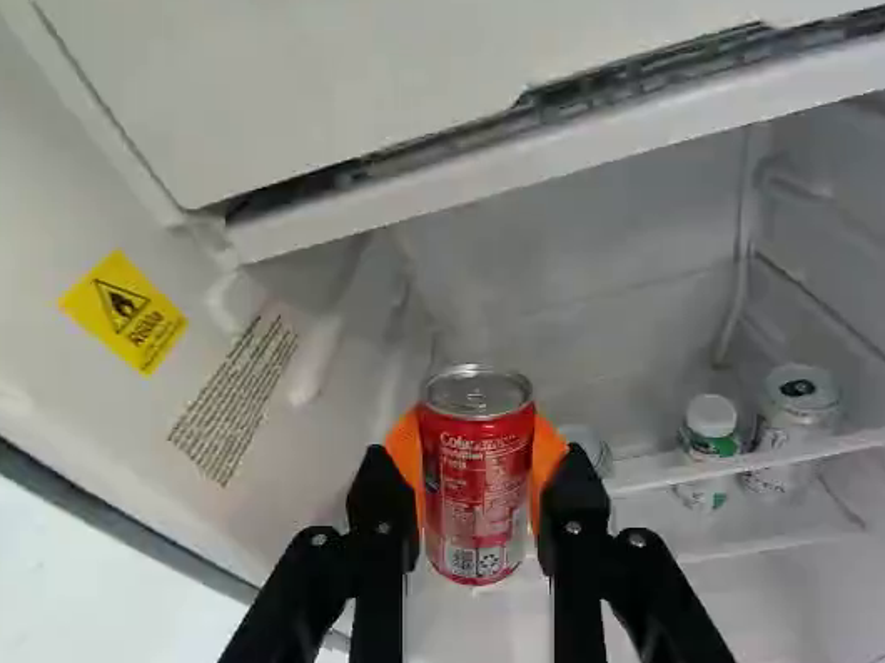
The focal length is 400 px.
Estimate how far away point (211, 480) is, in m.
0.150
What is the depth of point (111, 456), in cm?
11.8
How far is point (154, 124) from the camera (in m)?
0.125
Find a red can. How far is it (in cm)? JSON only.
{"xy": [478, 480], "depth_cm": 17.6}
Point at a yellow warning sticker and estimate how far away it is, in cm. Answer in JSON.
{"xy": [124, 309], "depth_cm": 13.0}
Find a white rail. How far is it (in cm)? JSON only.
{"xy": [865, 438], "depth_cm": 27.7}
